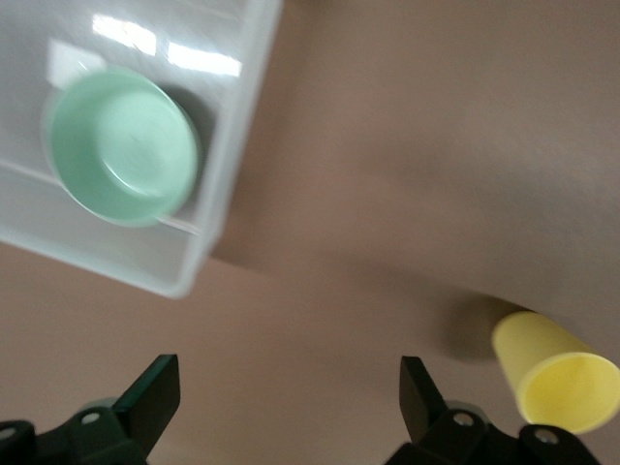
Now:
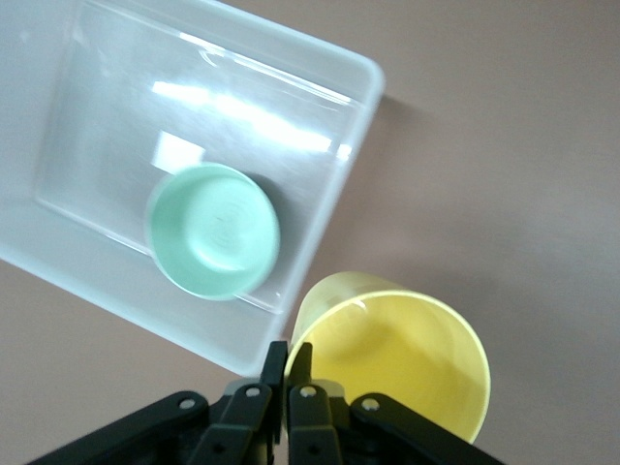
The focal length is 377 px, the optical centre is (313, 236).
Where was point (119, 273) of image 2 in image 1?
[23, 204]
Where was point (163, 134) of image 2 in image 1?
[53, 41]
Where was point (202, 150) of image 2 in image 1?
[102, 59]
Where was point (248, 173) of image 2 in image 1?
[159, 83]
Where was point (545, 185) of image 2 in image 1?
[476, 76]
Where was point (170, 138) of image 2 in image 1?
[61, 45]
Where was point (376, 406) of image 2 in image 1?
on the gripper
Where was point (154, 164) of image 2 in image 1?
[47, 79]
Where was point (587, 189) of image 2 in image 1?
[518, 77]
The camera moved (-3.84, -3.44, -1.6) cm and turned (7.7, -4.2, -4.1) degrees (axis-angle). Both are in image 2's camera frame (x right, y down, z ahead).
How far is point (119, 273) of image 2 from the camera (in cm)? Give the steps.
In image 1: (23, 204)
Lens distortion: small
Corrected for the turn = (23, 204) rotated by (-7.7, 4.2, 4.1) degrees = (67, 237)
Shift in x = 67 - 119 = -52 px
Pixels from centre = 67 - 313 = -246 px
Depth = (focal length · move right - pixels from centre · move ahead) / shift = (377 · (-3.84) - (-246) · (-1.6)) / (-52) = (-1447.68 - 393.6) / (-52) = -1841.28 / (-52) = 35.4 cm
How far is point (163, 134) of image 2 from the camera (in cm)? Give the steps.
In image 1: (53, 41)
Lens distortion: small
Corrected for the turn = (53, 41) rotated by (-7.7, 4.2, 4.1) degrees = (116, 93)
Shift in x = 116 - 163 = -47 px
Pixels from centre = 116 - 313 = -197 px
Depth = (focal length · move right - pixels from centre · move ahead) / shift = (377 · (-3.84) - (-197) · (-1.6)) / (-47) = (-1447.68 - 315.2) / (-47) = -1762.88 / (-47) = 37.5 cm
